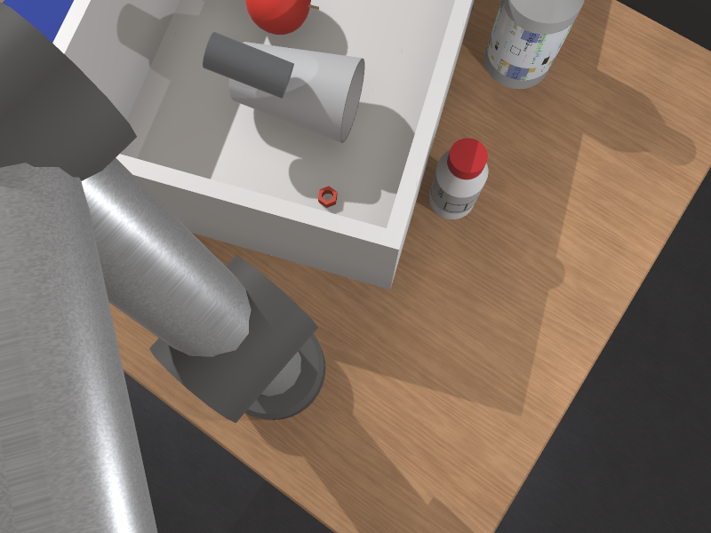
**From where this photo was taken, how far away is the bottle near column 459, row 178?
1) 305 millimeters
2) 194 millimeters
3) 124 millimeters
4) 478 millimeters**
4

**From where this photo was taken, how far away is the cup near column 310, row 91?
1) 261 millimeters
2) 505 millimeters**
2

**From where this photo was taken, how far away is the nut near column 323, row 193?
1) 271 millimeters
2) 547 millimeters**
2

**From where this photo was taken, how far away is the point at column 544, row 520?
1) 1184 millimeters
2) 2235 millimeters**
1

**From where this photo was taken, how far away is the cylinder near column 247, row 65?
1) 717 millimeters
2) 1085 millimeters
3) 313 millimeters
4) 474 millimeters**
4

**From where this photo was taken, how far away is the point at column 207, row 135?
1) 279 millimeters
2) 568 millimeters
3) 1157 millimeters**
2

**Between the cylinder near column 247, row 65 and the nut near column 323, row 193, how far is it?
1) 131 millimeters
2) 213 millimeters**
1

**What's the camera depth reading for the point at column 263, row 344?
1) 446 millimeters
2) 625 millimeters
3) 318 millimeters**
3

